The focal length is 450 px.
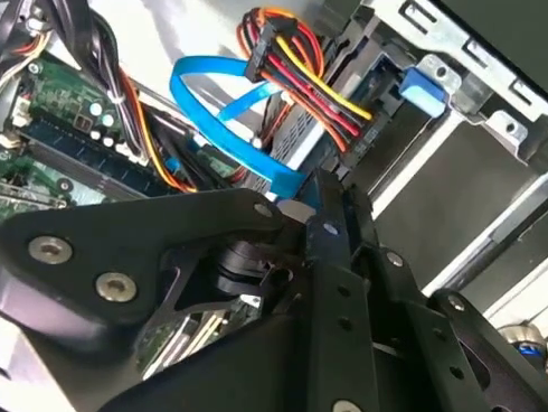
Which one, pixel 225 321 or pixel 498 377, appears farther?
pixel 225 321

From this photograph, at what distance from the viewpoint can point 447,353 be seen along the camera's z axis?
0.08 meters

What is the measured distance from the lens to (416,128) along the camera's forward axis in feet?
0.55

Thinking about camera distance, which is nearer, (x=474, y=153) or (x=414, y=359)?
(x=414, y=359)

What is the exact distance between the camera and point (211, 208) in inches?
4.01

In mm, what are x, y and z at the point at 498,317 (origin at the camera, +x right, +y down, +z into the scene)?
(224, 111, 423)

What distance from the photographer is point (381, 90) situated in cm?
16.3

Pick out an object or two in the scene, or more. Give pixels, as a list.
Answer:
- blue SATA cable (227,115)

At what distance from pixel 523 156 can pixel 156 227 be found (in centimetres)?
14.1

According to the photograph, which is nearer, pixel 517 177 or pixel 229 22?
pixel 517 177

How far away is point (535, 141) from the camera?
0.16 metres

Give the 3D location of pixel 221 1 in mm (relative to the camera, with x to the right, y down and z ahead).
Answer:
(-33, -130, 290)

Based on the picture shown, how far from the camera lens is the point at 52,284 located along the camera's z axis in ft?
0.22

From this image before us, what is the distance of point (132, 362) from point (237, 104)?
0.20 meters

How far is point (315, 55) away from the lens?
208 millimetres

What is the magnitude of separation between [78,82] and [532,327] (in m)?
0.46

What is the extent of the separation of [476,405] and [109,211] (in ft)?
0.25

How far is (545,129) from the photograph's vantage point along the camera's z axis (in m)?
0.15
